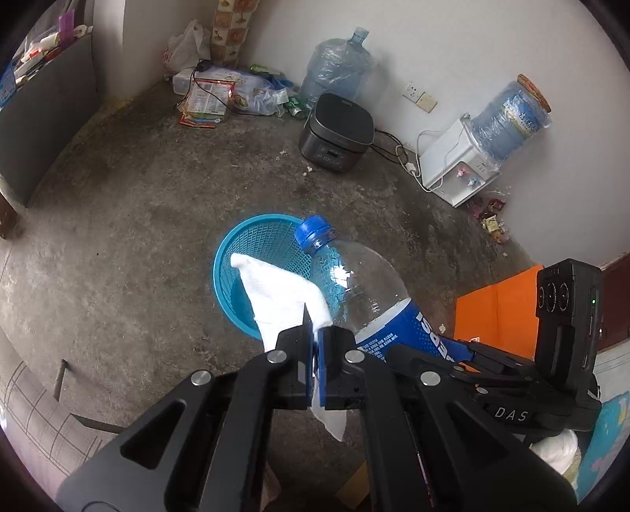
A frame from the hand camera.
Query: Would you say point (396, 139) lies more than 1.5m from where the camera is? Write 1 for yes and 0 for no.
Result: 0
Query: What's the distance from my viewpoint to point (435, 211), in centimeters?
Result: about 108.8cm
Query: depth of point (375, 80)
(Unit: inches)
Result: about 38.3in
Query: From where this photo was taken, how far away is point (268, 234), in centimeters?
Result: about 50.6cm
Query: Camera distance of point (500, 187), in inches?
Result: about 44.5in
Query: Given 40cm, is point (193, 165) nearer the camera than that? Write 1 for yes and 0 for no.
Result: 0
